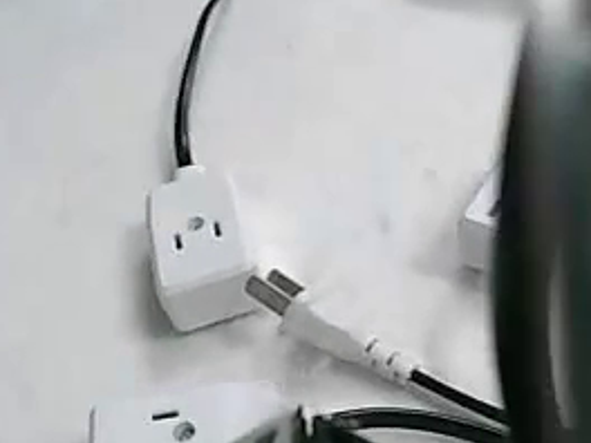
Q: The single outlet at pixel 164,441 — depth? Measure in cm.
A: Approximately 26.0cm
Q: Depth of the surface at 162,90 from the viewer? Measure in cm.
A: Approximately 38.9cm
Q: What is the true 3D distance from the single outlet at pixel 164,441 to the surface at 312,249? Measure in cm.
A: Approximately 8.5cm
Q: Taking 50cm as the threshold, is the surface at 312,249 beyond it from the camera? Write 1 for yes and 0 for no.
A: 0
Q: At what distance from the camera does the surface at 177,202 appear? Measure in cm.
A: Approximately 31.8cm
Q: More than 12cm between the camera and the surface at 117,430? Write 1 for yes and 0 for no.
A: 1
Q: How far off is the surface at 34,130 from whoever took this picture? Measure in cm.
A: Approximately 38.8cm
